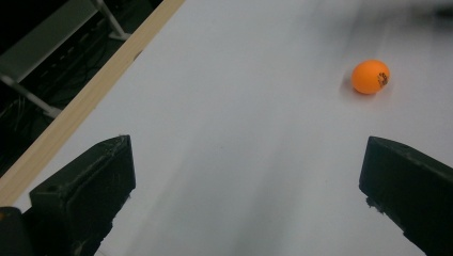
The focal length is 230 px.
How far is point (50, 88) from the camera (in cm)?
161.8
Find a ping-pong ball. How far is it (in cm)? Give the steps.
Position in the image: (370, 77)
Edges: (370, 60), (370, 93)
Apparent span = 93 - 60 = 33 px
Real span ≈ 3.9 cm
Depth = focal length × real span / apparent span = 230 × 3.9 / 33 = 27.2 cm
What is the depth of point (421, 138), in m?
0.25
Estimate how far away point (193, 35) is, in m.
0.44
